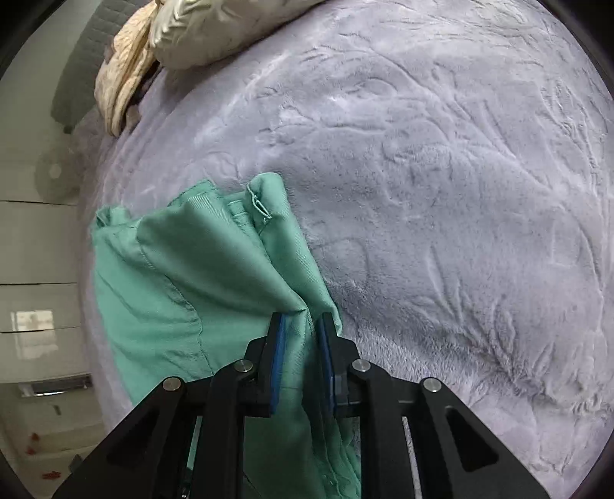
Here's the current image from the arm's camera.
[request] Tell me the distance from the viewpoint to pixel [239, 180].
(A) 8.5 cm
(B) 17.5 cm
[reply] (B) 17.5 cm
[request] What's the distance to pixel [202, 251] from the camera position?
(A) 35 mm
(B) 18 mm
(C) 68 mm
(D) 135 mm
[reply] (D) 135 mm
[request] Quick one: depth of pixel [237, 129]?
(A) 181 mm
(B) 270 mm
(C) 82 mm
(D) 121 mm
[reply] (A) 181 mm
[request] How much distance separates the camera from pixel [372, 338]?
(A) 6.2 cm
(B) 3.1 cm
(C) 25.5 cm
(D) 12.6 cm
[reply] (D) 12.6 cm
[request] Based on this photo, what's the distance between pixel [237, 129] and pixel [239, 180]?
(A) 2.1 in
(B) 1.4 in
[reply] (A) 2.1 in
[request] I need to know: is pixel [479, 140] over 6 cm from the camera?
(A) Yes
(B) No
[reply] (A) Yes
